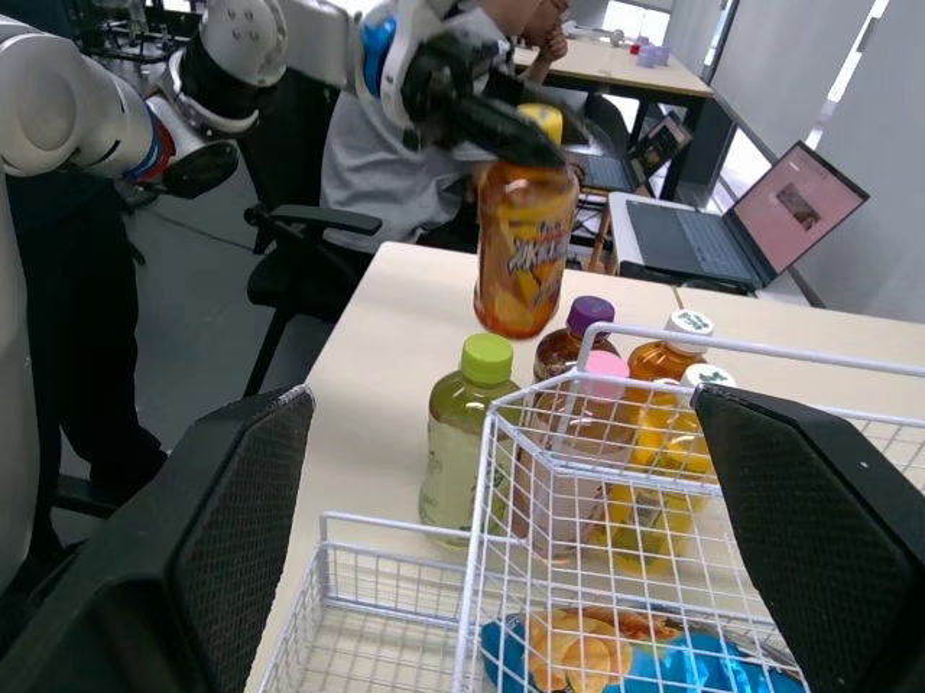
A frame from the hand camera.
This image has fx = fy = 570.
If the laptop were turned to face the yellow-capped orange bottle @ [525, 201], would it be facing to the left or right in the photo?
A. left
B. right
A.
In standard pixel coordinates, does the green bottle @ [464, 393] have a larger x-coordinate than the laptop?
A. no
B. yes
A.
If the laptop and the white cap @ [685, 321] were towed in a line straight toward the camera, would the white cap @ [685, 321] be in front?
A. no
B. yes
B.
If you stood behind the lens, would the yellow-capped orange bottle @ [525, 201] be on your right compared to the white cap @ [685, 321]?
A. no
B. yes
A.
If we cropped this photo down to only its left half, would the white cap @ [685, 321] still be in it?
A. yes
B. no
B.
